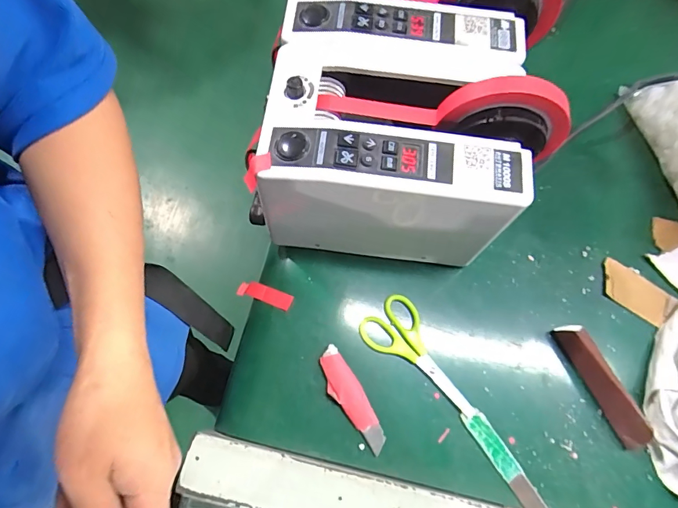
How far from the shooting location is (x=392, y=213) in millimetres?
335

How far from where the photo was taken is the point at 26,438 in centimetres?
27.6

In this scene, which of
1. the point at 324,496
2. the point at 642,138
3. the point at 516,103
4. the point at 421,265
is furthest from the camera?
the point at 642,138

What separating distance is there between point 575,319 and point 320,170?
31.1 centimetres

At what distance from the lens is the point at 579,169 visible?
0.48 meters

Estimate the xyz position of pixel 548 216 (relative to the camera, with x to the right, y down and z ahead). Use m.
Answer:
(0.235, -0.042, 0.460)

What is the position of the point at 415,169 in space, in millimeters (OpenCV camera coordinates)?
(57, -63, 304)

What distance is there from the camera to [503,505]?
363mm

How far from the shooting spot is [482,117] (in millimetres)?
316

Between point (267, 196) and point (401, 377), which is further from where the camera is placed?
point (401, 377)

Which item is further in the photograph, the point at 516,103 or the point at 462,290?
the point at 462,290

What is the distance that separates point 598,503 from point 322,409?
0.26 m

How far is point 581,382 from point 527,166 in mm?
233

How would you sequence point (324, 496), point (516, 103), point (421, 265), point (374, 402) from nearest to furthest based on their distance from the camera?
1. point (516, 103)
2. point (324, 496)
3. point (374, 402)
4. point (421, 265)

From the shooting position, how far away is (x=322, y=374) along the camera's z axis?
1.278 ft

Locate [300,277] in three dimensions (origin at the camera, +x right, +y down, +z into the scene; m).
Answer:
(-0.039, 0.024, 0.421)

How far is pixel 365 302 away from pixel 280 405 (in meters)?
0.13

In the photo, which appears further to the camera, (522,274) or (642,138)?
(642,138)

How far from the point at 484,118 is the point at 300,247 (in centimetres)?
21.3

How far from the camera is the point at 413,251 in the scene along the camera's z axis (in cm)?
40.4

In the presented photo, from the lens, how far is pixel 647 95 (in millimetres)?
471

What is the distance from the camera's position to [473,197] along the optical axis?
0.30m

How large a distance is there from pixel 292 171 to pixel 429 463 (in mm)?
286
